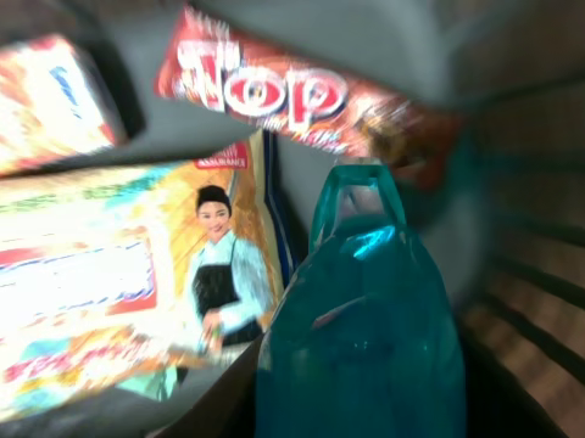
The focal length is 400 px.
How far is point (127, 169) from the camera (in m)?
0.197
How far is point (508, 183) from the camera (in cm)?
22.0
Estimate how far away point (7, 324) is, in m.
0.187
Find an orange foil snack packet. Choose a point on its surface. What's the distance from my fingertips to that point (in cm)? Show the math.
Where the fingertips would meet: pixel (347, 359), depth ≈ 9.5 cm
Orange foil snack packet: pixel (38, 116), depth ≈ 19.5 cm
Ahead = object depth − fingertip depth = 19.5 − 9.5 = 10.0 cm
Right of the fingertips ≈ -15.5 cm
Down from the fingertips ≈ -8.5 cm
Total distance = √(ahead² + right² + down²) = √(10.0² + (-15.5)² + (-8.5)²) = 20.3 cm
